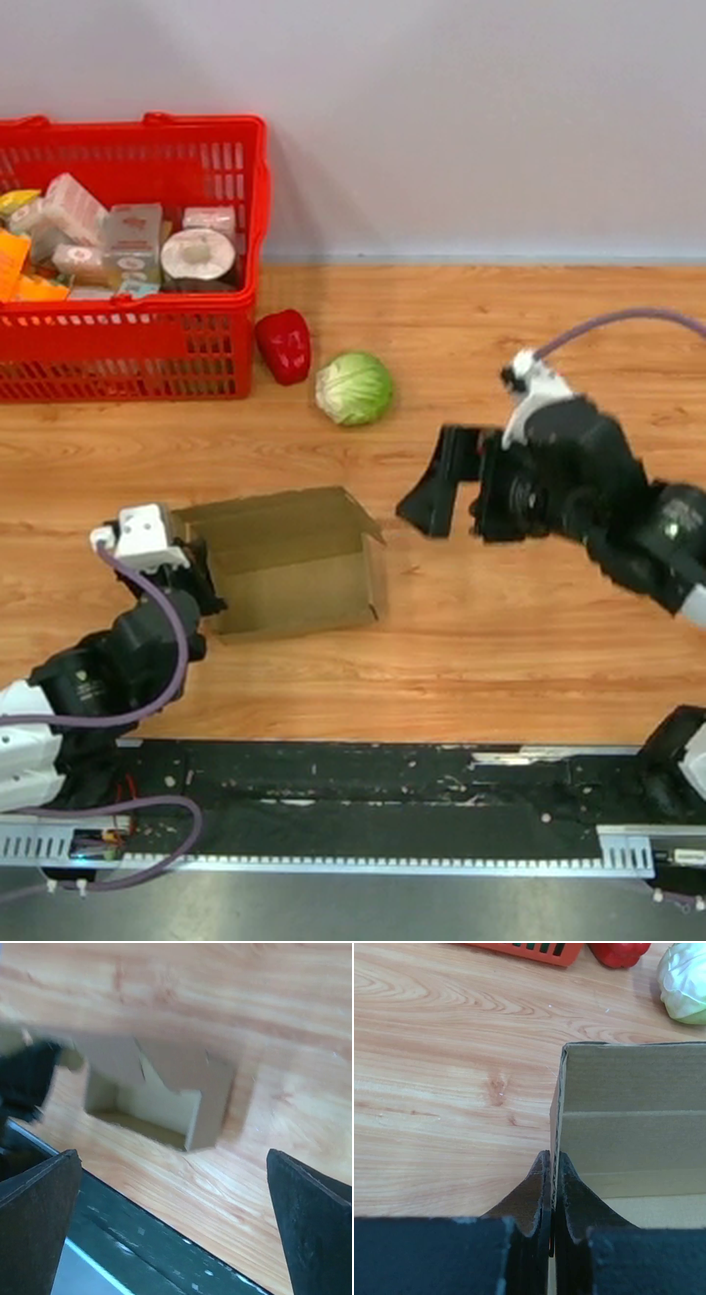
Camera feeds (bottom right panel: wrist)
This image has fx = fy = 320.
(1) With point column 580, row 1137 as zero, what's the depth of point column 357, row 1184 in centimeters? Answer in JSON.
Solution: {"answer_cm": 7.6}
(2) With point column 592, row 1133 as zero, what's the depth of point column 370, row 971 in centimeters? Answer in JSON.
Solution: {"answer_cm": 16.3}
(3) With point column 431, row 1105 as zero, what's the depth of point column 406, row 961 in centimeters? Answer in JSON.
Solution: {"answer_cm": 6.4}
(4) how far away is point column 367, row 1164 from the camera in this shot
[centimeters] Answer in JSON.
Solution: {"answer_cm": 23.1}
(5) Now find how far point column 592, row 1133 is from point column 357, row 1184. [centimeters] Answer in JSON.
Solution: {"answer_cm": 17.0}
